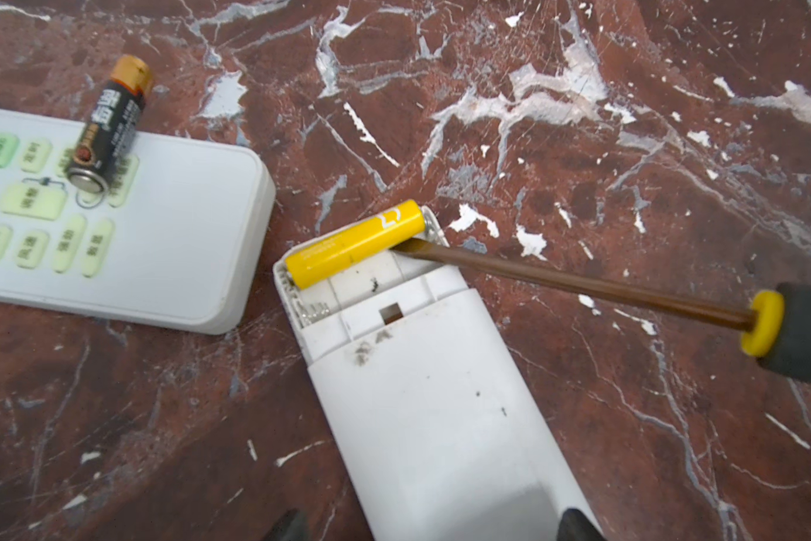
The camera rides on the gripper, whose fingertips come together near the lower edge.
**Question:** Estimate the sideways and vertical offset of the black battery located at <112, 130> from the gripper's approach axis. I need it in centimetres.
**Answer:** 9.0 cm to the left / 8.0 cm up

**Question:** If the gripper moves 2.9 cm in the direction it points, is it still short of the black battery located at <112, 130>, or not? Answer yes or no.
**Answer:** yes

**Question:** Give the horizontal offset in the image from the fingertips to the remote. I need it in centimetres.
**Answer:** 0.3 cm to the right

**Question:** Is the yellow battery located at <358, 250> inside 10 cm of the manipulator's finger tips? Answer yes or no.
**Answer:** yes

